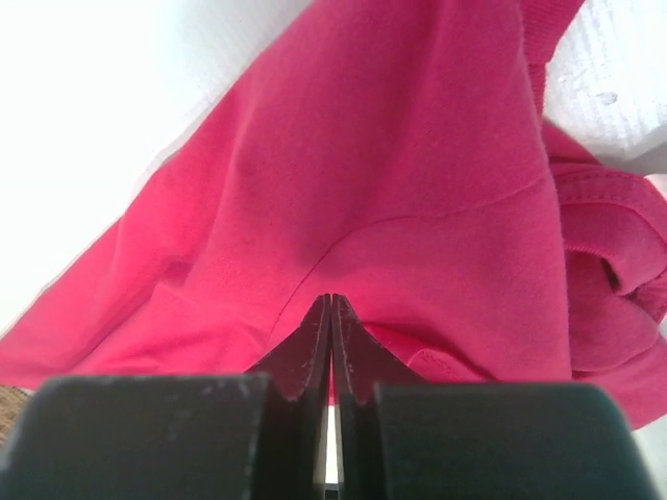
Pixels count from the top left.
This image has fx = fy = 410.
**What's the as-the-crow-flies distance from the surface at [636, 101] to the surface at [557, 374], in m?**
0.09

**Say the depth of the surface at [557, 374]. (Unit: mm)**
143

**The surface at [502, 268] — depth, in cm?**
12

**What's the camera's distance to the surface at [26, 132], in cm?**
20

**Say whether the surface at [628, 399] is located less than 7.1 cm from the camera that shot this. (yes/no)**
No.

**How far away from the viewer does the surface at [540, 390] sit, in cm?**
3

